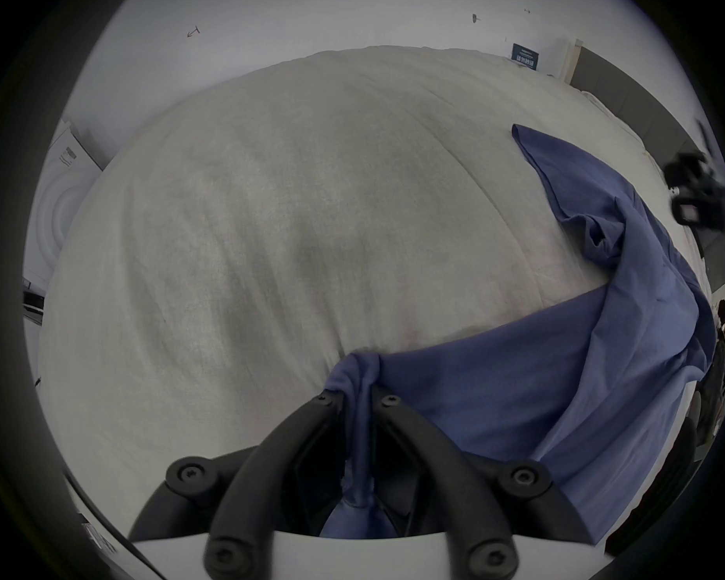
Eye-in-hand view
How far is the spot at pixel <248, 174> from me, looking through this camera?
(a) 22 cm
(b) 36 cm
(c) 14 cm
c
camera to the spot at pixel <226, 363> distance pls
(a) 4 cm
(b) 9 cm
b
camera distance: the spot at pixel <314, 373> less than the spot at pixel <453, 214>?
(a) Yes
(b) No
a
